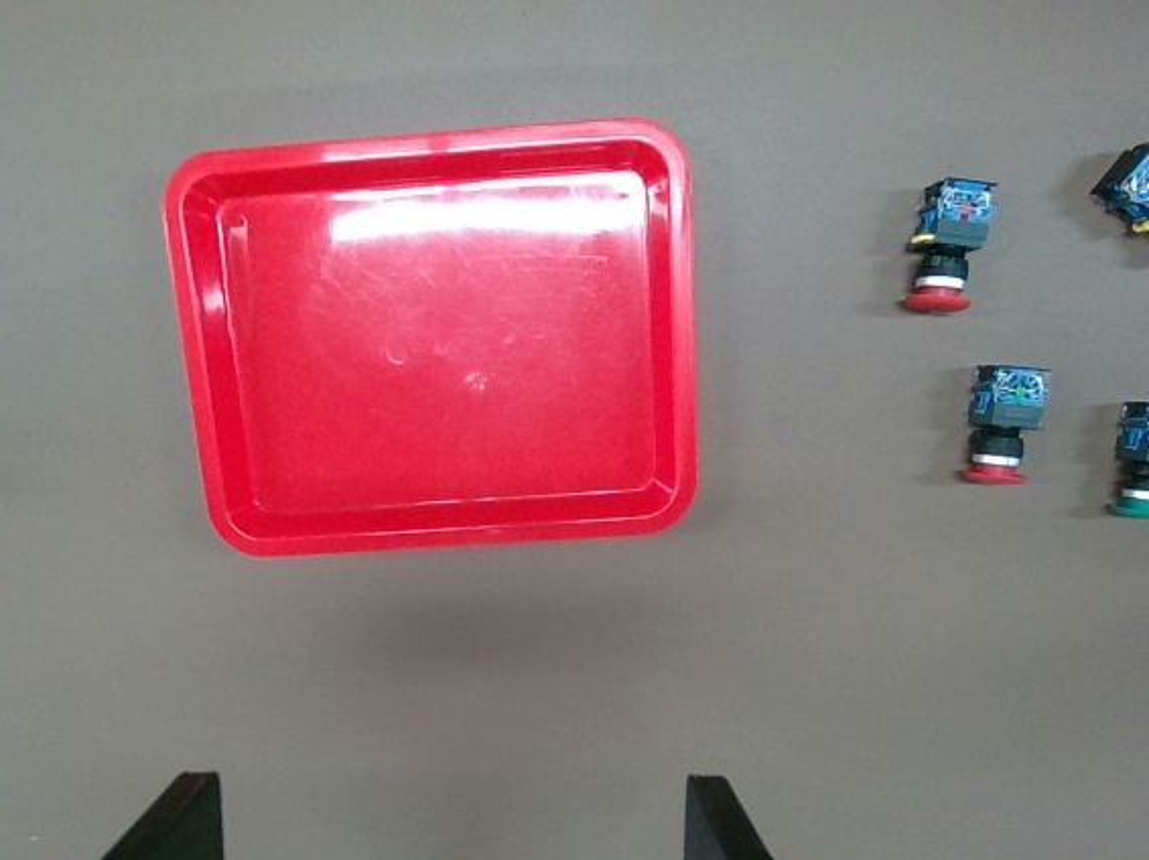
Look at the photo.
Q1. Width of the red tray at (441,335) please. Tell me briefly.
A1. The width across the red tray at (441,335) works out to 33.1 cm.

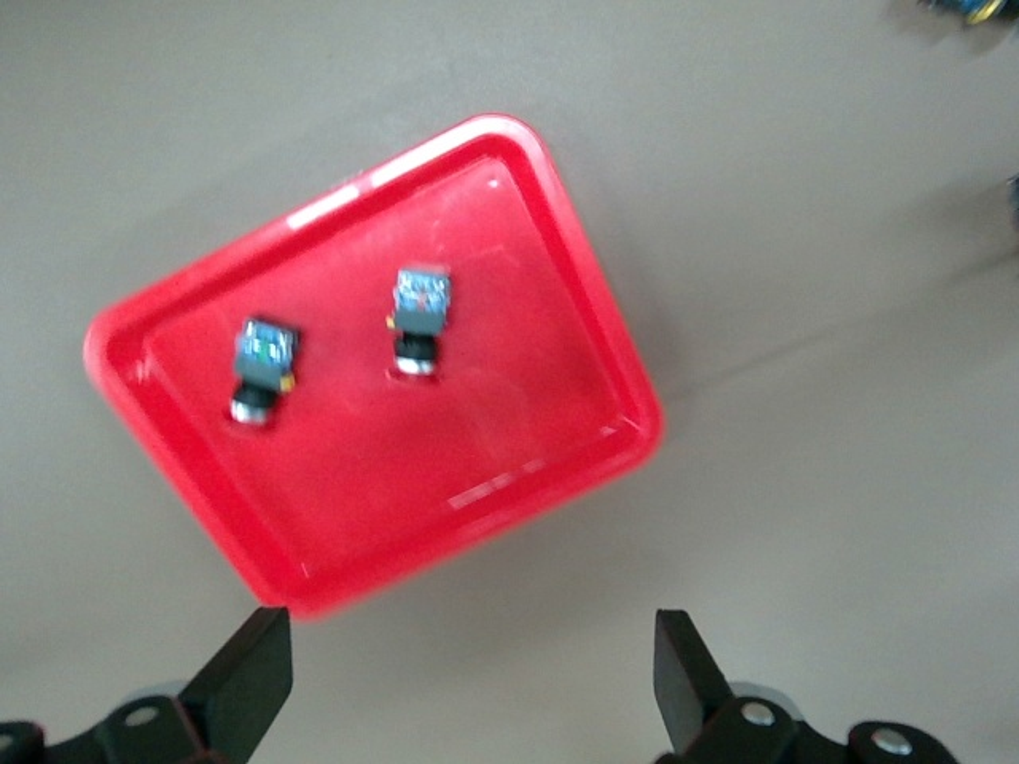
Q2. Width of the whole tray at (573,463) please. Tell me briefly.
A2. The width across the whole tray at (573,463) works out to 33.0 cm.

